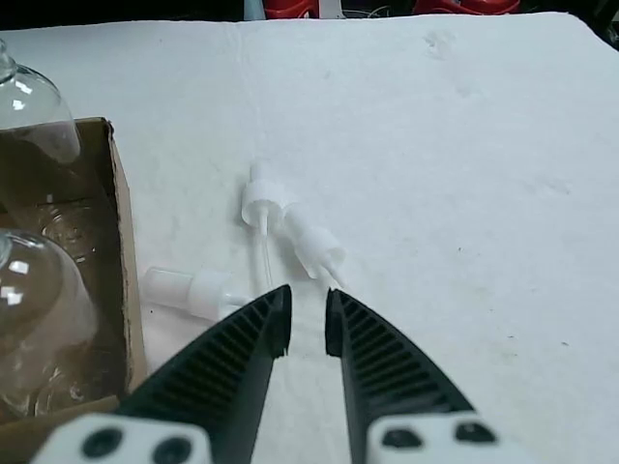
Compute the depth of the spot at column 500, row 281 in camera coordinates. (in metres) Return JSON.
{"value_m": 0.254}

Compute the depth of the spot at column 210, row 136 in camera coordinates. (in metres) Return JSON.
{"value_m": 0.309}

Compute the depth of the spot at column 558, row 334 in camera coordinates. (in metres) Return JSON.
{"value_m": 0.236}

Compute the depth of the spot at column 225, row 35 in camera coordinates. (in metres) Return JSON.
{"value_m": 0.395}

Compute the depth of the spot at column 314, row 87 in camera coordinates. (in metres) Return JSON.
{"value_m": 0.359}

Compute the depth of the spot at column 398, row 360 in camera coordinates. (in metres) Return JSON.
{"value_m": 0.101}

